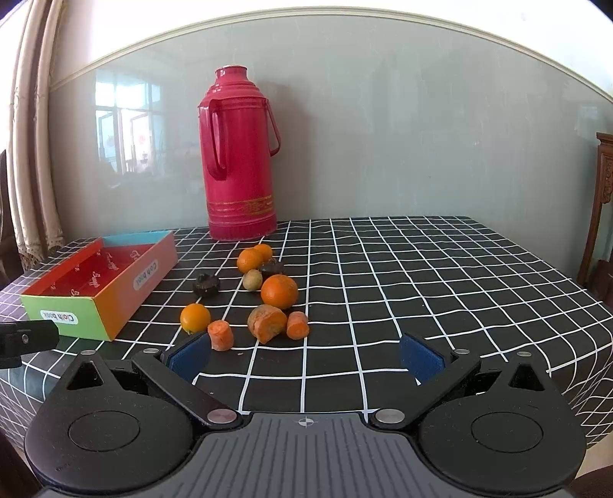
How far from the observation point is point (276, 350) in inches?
9.94

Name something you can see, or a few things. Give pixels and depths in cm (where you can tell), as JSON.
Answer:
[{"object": "table", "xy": [440, 291], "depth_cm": 33.1}, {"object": "fruits", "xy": [268, 299]}]

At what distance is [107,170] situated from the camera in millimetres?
637

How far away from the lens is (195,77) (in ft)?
1.829

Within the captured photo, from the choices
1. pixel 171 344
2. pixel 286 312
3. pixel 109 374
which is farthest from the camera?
pixel 286 312

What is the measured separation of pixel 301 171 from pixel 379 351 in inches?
19.91

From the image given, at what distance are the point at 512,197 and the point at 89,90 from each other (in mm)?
1278

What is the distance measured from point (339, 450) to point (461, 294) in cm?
33.0

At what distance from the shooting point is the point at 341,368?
0.745 ft

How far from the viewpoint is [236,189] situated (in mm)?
520

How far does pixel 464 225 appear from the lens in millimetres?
595

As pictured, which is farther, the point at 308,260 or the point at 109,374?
the point at 308,260

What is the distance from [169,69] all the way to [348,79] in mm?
450

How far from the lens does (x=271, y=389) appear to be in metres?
0.208

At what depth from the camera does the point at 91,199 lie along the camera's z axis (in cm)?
66.5

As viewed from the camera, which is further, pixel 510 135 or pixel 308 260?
pixel 510 135

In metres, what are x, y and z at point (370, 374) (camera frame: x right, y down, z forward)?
(0.053, 0.089, 0.217)

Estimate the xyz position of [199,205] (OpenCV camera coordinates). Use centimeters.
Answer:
(-26.6, -14.7, 67.7)
